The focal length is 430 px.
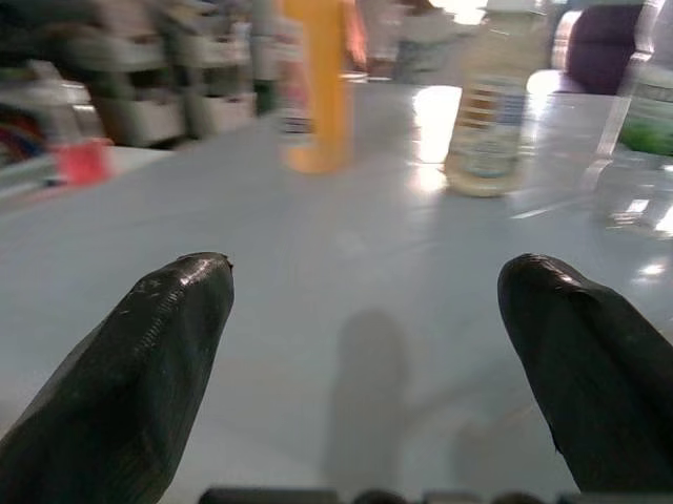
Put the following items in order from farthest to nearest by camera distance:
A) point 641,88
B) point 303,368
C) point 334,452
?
point 641,88
point 303,368
point 334,452

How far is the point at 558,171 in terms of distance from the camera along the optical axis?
38.7 cm

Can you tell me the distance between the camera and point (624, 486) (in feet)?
0.21

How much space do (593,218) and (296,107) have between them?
240 millimetres

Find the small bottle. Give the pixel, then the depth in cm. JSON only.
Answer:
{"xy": [489, 104], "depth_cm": 29.1}

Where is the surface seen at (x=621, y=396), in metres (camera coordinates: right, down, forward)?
(0.042, 0.022, 0.063)

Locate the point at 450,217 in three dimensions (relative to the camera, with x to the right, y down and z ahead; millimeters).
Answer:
(79, -23, 305)

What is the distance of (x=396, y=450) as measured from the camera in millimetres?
145

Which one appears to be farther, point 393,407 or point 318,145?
point 318,145

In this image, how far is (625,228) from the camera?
292mm

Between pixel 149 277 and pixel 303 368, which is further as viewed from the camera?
pixel 303 368

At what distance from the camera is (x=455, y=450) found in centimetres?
14.4

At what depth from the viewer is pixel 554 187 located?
1.161ft

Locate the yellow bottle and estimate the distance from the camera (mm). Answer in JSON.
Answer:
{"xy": [314, 83], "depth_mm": 332}

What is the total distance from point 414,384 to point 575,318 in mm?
107

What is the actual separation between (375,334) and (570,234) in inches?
6.75

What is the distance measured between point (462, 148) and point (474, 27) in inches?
3.16

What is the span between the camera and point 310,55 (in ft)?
1.04

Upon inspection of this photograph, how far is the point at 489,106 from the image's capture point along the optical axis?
0.29m
